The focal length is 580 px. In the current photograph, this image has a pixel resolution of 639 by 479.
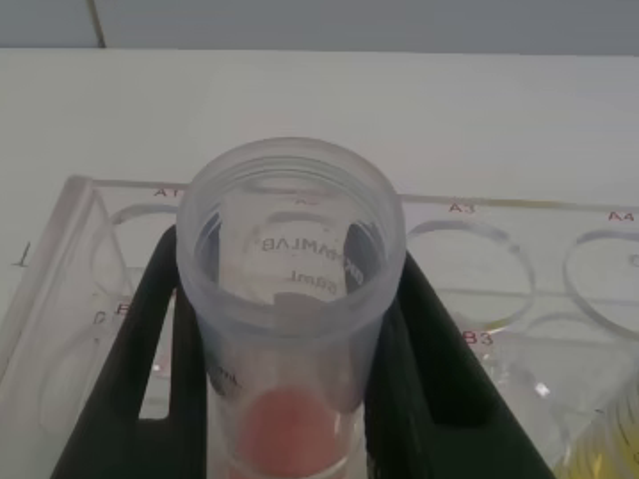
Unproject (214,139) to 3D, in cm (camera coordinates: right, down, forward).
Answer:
(-5.1, -4.8, 27.9)

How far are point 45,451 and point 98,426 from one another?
130 millimetres

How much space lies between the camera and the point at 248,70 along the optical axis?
31.3 centimetres

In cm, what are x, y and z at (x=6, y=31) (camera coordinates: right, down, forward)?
(-18.3, -12.3, 31.9)

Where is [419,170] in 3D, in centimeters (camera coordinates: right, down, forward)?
(4.3, -3.1, 26.9)

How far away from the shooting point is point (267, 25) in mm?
315

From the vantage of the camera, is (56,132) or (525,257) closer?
(525,257)

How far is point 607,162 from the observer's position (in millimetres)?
274

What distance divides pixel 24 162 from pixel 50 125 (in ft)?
0.09

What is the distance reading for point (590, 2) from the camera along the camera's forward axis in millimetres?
304

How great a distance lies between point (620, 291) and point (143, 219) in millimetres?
190

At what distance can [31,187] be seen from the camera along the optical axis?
0.838ft

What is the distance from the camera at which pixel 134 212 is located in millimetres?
247

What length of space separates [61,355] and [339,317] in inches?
5.88

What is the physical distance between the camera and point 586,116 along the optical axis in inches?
11.56

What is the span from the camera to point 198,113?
29.2 cm

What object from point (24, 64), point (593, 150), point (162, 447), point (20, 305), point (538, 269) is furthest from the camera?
point (24, 64)

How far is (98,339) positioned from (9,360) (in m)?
0.03

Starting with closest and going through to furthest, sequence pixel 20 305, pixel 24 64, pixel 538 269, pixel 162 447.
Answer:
pixel 162 447 → pixel 20 305 → pixel 538 269 → pixel 24 64

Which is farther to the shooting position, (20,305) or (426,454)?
(20,305)

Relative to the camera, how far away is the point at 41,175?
0.856 ft
